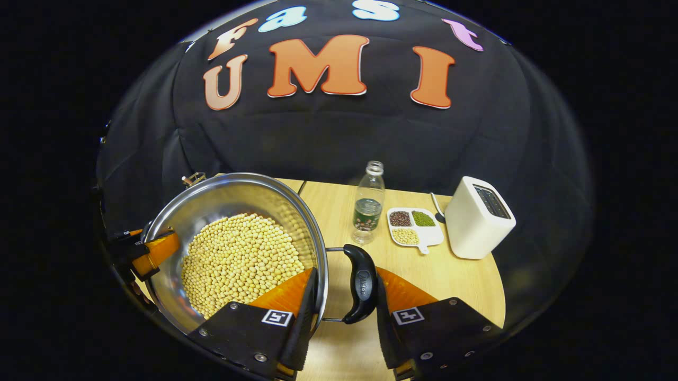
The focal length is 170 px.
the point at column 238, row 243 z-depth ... 17.9 cm
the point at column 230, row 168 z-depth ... 70.4 cm
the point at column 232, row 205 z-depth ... 21.0 cm
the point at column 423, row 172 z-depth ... 61.7 cm
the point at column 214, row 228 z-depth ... 19.4 cm
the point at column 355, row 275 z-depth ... 11.1 cm
